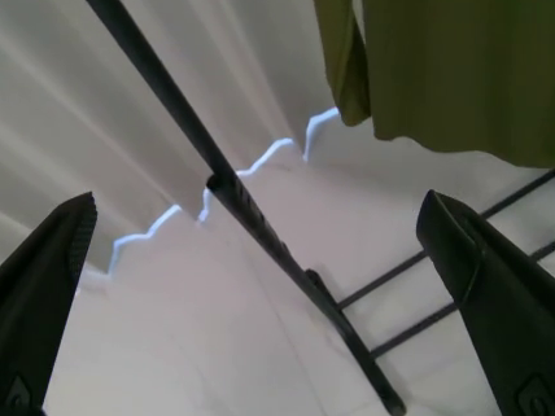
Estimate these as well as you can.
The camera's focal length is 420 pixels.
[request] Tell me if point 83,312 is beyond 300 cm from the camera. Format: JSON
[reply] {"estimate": false}
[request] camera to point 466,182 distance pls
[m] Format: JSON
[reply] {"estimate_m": 1.182}
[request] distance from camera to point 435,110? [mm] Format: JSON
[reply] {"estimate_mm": 658}
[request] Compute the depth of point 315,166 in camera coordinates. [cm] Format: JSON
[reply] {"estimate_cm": 136.5}
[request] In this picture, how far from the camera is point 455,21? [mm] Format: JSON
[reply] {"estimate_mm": 538}
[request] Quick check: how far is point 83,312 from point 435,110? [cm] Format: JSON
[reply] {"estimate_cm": 123.8}
